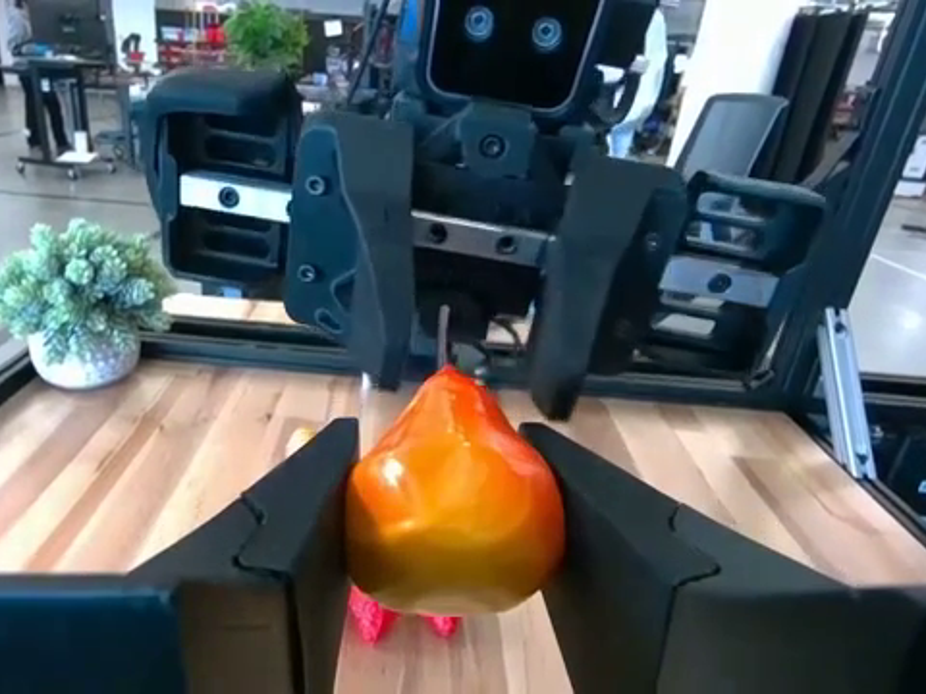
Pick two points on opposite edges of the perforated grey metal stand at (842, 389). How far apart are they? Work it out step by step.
Actual size ≈ 15.4 cm
Edges: (829, 308), (857, 476)
Size in pixels = √((857 − 829)² + (476 − 308)²) = 170 px
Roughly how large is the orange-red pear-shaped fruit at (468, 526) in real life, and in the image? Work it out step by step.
Actual size ≈ 3.0 cm
Edges: (373, 448), (541, 586)
Size in pixels = √((541 − 373)² + (586 − 448)²) = 217 px
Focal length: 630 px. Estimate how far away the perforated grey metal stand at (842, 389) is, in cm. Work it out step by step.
Distance from the camera = focal length × actual size / size in pixels = 630 × 15.4 / 170 = 57.1 cm
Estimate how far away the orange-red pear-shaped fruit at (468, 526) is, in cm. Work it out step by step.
Distance from the camera = focal length × actual size / size in pixels = 630 × 3.0 / 217 = 8.7 cm
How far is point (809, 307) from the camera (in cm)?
58.1
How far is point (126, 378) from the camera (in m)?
0.60
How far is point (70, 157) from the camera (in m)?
5.01
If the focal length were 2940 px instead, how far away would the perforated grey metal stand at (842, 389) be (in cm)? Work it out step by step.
Distance from the camera = focal length × actual size / size in pixels = 2940 × 15.4 / 170 = 266.3 cm
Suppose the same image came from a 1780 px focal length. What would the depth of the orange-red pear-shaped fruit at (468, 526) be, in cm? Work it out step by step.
Distance from the camera = focal length × actual size / size in pixels = 1780 × 3.0 / 217 = 24.6 cm
